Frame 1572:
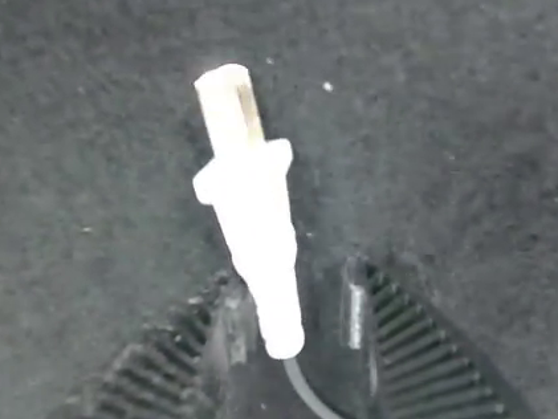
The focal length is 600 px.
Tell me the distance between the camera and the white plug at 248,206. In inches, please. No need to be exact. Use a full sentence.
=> The distance between the lens and the white plug at 248,206 is 4 inches.
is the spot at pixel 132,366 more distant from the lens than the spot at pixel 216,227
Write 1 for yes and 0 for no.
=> 0
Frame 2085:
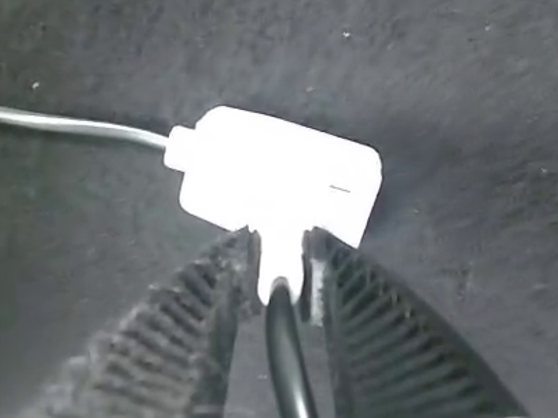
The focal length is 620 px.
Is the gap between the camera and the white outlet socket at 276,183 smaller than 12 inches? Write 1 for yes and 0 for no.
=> 1
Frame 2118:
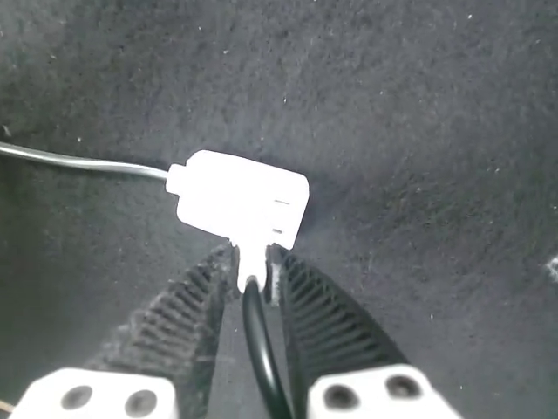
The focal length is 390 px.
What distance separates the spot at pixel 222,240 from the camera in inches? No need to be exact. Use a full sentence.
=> Seen from the camera, the spot at pixel 222,240 lies at a depth of 7 inches.
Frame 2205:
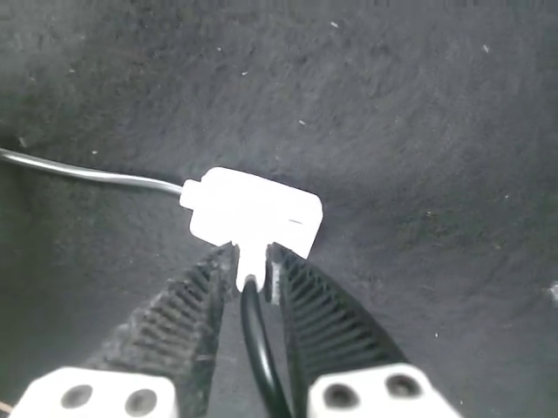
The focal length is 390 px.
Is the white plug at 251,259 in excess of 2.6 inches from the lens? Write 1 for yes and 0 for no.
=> 1
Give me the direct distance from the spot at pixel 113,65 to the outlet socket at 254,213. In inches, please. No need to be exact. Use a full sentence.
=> The actual distance between the spot at pixel 113,65 and the outlet socket at 254,213 is close to 3 inches.
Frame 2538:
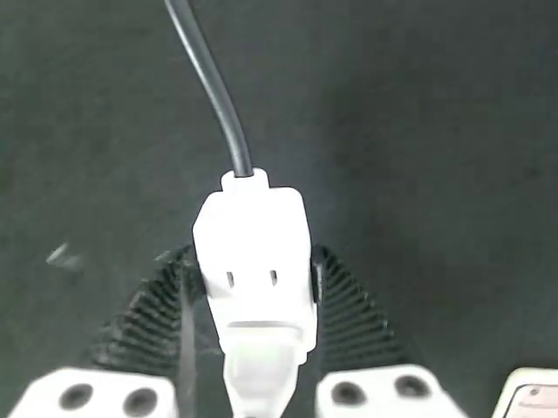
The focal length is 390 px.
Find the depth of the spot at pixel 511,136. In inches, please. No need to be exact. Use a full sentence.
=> The range from the camera to the spot at pixel 511,136 is 7 inches.
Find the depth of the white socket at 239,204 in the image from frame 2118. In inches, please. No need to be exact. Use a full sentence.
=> The camera depth at the white socket at 239,204 in the image from frame 2118 is 6 inches.
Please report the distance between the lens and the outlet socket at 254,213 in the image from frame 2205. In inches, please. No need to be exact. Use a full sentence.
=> In camera coordinates, the outlet socket at 254,213 in the image from frame 2205 has a depth of 6 inches.
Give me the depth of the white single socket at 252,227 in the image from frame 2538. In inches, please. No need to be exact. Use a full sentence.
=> The range from the camera to the white single socket at 252,227 in the image from frame 2538 is 4 inches.
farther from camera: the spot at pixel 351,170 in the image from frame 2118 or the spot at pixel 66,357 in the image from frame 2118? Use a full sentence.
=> Comparing how far the spot at pixel 351,170 in the image from frame 2118 and the spot at pixel 66,357 in the image from frame 2118 are from the camera, the farther is the spot at pixel 66,357 in the image from frame 2118.
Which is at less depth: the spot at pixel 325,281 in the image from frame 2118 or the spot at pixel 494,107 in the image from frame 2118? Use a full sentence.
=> Depth-wise, of the spot at pixel 325,281 in the image from frame 2118 and the spot at pixel 494,107 in the image from frame 2118, the nearer is the spot at pixel 325,281 in the image from frame 2118.
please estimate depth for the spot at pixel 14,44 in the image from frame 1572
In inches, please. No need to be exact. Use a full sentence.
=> The spot at pixel 14,44 in the image from frame 1572 appears at a camera distance of 4 inches.
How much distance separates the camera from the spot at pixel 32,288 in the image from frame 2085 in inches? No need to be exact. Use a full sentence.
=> The spot at pixel 32,288 in the image from frame 2085 sits 8 inches from the camera.
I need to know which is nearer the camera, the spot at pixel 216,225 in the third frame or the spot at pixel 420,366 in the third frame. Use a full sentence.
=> For the spot at pixel 216,225 in the third frame versus the spot at pixel 420,366 in the third frame, closer to the camera is the spot at pixel 216,225 in the third frame.
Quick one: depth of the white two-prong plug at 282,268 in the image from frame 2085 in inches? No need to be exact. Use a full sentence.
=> Relative to the camera, the white two-prong plug at 282,268 in the image from frame 2085 sits at a depth of 5 inches.
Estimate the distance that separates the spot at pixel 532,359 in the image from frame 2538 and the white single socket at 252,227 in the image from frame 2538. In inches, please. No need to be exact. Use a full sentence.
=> The segment joining the spot at pixel 532,359 in the image from frame 2538 and the white single socket at 252,227 in the image from frame 2538 has a length of 7 inches.
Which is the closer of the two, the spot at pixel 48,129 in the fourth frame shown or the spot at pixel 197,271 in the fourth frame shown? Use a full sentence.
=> Measured from the camera, the closer of the spot at pixel 48,129 in the fourth frame shown and the spot at pixel 197,271 in the fourth frame shown is the spot at pixel 197,271 in the fourth frame shown.
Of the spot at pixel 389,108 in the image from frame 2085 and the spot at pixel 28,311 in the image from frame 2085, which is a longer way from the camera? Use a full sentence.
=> Looking at the spot at pixel 389,108 in the image from frame 2085 and the spot at pixel 28,311 in the image from frame 2085, the one further back is the spot at pixel 28,311 in the image from frame 2085.
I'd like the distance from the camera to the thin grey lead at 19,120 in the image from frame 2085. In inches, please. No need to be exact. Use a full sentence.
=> In camera coordinates, the thin grey lead at 19,120 in the image from frame 2085 has a depth of 7 inches.
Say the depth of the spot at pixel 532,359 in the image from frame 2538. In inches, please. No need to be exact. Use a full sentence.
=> The distance between the lens and the spot at pixel 532,359 in the image from frame 2538 is 8 inches.
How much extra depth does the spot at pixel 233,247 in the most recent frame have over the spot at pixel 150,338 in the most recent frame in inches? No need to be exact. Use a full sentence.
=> The front-to-back separation from the spot at pixel 150,338 in the most recent frame back to the spot at pixel 233,247 in the most recent frame is 1 inch.
